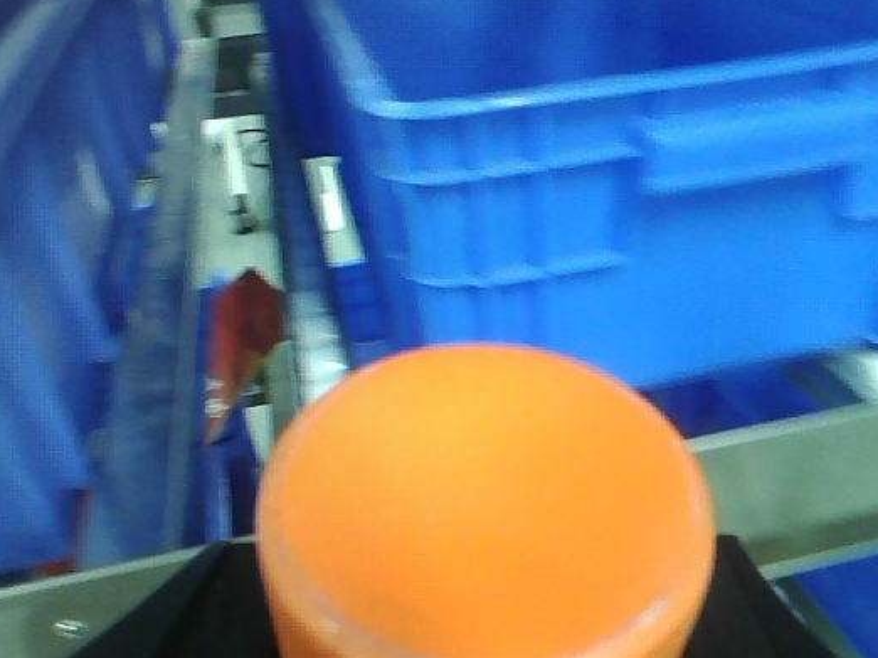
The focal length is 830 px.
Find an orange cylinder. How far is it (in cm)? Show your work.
Position in the image: (488, 535)
Edges: (263, 570), (710, 570)
Apparent span = 710 - 263 = 447 px
True span: about 4.4 cm
Distance = focal length * true span / apparent span = 830 * 4.4 / 447 = 8.2 cm
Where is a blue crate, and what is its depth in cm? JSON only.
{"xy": [665, 185], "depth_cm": 34.9}
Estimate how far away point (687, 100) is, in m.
0.344
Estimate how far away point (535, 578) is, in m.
0.078
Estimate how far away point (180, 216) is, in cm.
60.0
